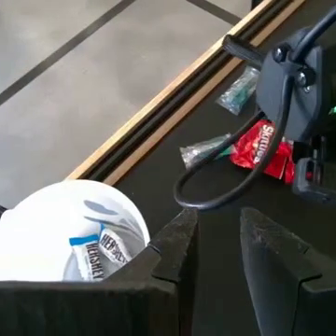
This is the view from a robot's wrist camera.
Would you say the white bowl at x=54, y=232 is less than 0.69 meters from the gripper's fingertips? -> yes
